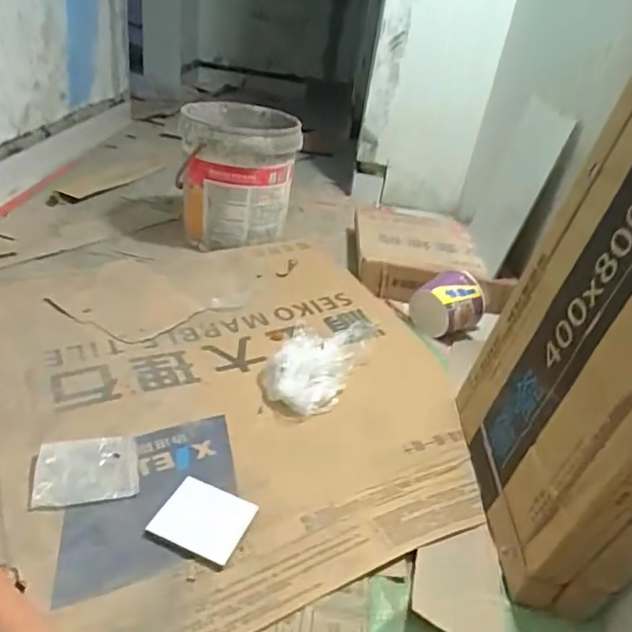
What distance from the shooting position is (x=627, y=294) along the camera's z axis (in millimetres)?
638

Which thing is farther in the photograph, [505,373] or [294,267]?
[294,267]

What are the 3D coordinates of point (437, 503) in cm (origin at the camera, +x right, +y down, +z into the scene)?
(18.1, 27.8, 80.1)

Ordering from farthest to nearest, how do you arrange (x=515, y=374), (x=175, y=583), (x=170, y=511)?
(x=515, y=374), (x=170, y=511), (x=175, y=583)

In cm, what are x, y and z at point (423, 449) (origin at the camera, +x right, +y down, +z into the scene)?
(17.9, 22.2, 90.1)

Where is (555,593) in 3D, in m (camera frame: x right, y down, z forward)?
(0.302, 0.350, 0.680)

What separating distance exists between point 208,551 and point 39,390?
43.3 centimetres

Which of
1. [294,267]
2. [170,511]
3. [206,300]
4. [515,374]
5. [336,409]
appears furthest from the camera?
[294,267]

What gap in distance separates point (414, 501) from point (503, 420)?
19.1 centimetres

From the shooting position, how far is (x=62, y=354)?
3.237 ft

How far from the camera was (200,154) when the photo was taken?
1.32 metres

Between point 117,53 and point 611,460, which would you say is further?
point 117,53

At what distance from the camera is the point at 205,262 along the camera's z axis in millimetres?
1358

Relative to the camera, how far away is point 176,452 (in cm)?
82.0

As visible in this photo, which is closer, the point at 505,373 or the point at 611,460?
the point at 611,460

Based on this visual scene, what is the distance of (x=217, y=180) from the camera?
51.86 inches

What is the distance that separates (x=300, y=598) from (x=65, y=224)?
1.20m

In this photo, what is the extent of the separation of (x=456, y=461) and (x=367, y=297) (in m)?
0.53

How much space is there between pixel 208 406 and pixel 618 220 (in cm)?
68.1

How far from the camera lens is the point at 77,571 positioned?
644mm

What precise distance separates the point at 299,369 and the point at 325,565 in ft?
1.16

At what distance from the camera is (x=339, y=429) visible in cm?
90.2

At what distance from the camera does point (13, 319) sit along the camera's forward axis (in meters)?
1.05
